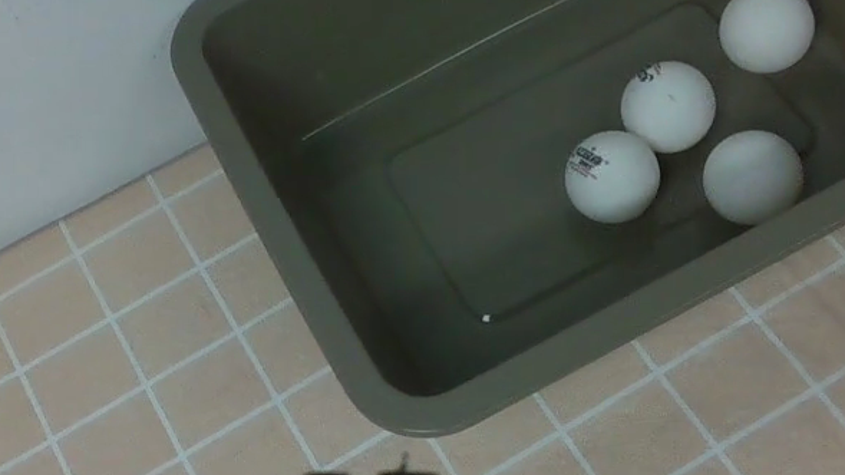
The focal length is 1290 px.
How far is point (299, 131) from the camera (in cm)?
61.6
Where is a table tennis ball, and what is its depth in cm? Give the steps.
Location: (664, 105)
Endpoints: (636, 74), (700, 138)
Apparent size = √((700 - 636)² + (138 - 74)²) = 91 px
True size ≈ 3.9 cm
Depth = focal length · true size / apparent size = 1290 · 3.9 / 91 = 55.3 cm
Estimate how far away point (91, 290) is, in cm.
61.2
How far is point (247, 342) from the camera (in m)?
0.585
